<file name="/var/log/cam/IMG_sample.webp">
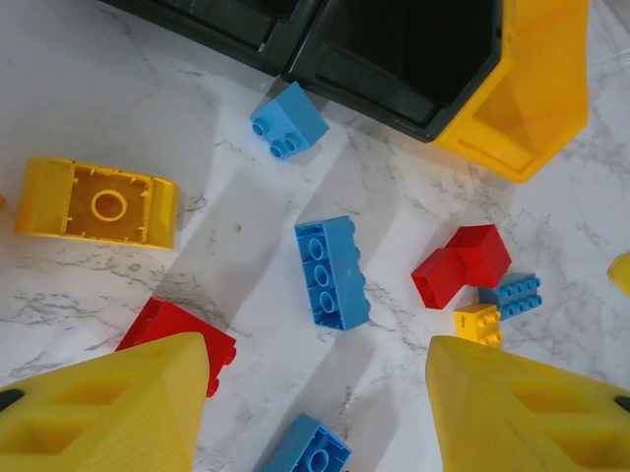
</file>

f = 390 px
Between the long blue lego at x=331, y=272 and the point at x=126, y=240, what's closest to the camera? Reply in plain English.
Closer: the point at x=126, y=240

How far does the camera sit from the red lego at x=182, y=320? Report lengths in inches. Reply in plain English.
It's roughly 6.5 in from the lens.

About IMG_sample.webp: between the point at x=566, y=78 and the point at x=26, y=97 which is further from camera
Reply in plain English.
The more distant is the point at x=566, y=78.

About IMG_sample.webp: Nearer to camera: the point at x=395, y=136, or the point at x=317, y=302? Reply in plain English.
That would be the point at x=317, y=302.

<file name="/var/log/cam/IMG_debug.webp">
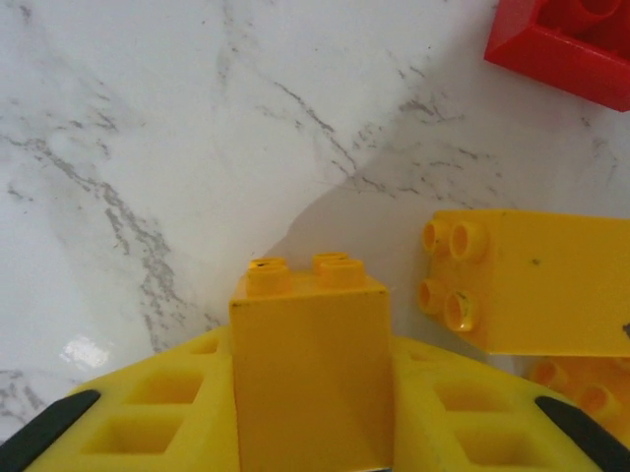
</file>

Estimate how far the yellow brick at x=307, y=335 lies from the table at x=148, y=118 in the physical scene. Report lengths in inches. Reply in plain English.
Roughly 2.7 in in a straight line.

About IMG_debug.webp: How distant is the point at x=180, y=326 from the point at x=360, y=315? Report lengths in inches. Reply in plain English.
The distance is about 2.1 in.

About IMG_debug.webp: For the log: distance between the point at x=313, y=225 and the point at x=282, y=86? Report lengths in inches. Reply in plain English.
Approximately 1.5 in.

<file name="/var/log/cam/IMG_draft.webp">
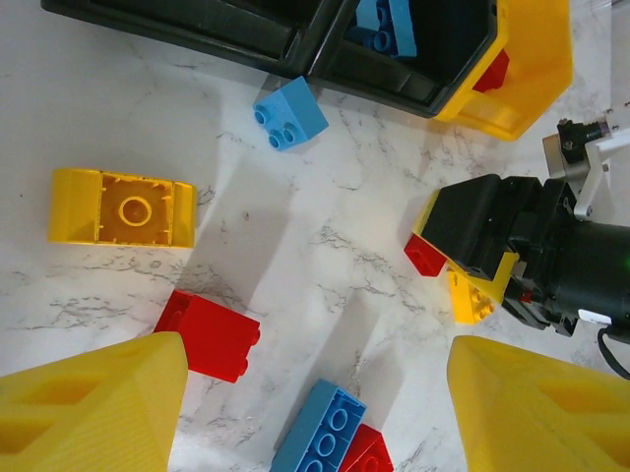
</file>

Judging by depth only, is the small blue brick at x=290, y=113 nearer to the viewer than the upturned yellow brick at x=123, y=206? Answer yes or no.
no

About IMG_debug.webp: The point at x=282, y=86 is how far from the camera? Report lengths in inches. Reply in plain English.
About 4.1 in.

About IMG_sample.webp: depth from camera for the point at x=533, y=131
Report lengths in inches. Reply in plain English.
About 13.1 in.

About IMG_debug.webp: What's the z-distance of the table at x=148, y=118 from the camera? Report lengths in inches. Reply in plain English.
I'd say 3.9 in.

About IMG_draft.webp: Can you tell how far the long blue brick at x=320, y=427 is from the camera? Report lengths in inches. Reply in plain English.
The long blue brick at x=320, y=427 sits about 9.2 in away.

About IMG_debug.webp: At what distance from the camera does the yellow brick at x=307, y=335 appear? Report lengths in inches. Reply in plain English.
I'd say 3.0 in.

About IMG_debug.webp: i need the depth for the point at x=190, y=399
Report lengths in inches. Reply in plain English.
Roughly 2.8 in from the viewpoint.

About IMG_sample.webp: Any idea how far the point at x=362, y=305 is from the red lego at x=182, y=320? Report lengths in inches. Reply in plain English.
Somewhere around 4.0 in.

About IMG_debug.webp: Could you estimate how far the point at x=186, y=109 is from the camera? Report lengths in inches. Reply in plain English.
I'd say 4.0 in.

